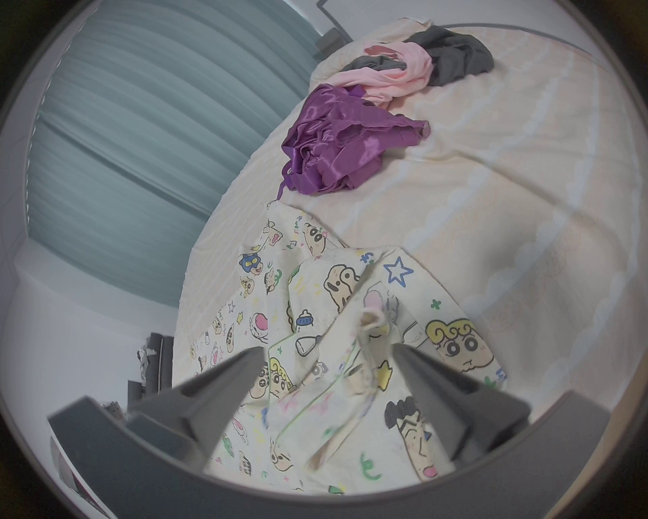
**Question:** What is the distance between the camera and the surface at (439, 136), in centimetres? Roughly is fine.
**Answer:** 14

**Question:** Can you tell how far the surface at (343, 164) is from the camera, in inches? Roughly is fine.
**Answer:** 8

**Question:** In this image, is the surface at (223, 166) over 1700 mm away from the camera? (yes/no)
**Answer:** no

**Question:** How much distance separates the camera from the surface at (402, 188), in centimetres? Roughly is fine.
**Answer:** 17

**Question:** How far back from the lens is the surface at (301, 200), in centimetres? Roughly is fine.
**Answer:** 29

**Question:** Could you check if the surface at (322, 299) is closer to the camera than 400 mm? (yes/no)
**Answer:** yes

